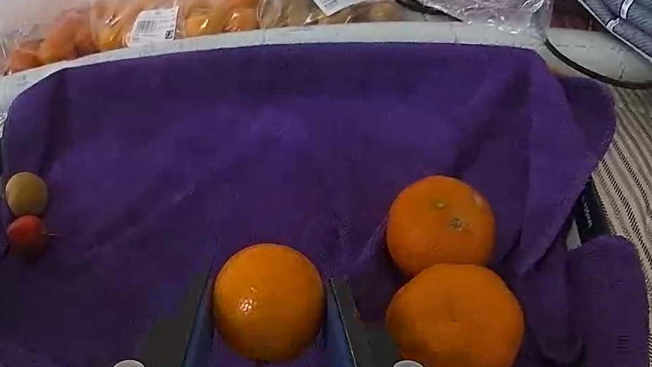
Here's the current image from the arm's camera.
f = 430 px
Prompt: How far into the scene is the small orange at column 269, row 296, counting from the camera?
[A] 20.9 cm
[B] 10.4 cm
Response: [B] 10.4 cm

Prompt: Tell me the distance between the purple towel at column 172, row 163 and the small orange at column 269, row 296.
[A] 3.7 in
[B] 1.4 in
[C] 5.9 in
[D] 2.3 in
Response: [C] 5.9 in

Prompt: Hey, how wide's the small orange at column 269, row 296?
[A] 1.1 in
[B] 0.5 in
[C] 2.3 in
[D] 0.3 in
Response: [A] 1.1 in

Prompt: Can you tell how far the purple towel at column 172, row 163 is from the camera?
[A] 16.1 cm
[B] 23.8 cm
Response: [B] 23.8 cm

